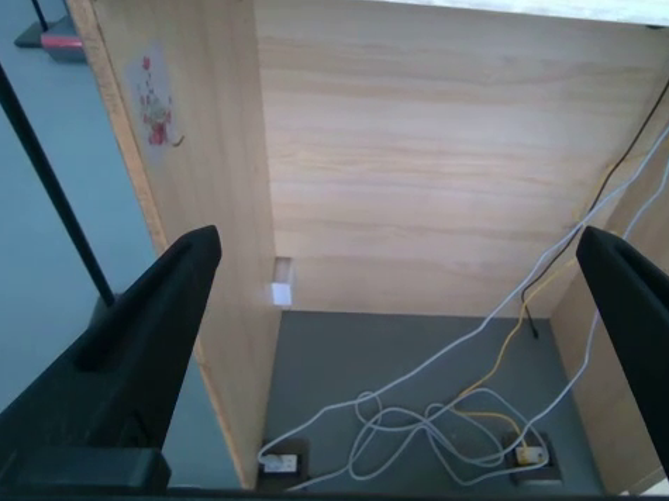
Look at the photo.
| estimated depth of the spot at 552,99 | 784 millimetres |
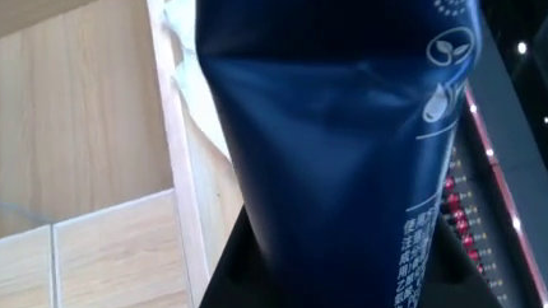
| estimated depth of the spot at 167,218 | 365 millimetres |
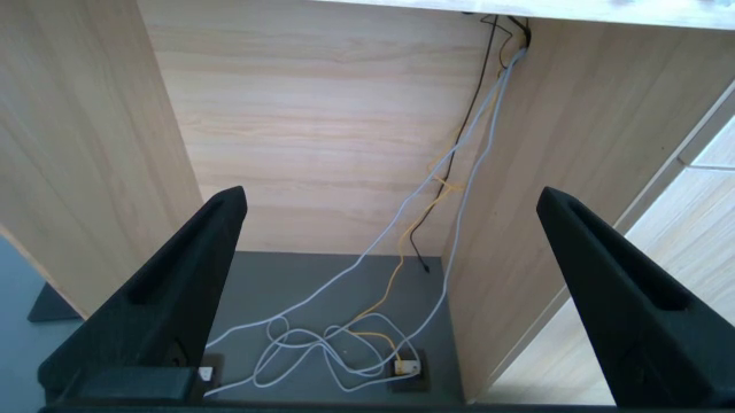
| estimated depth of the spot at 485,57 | 769 millimetres |
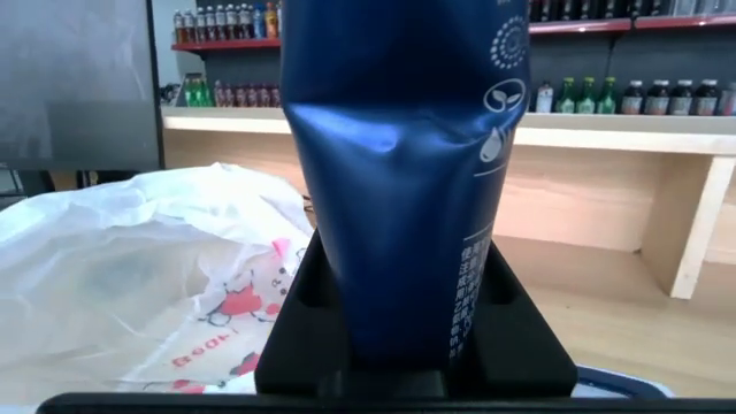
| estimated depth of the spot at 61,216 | 302 millimetres |
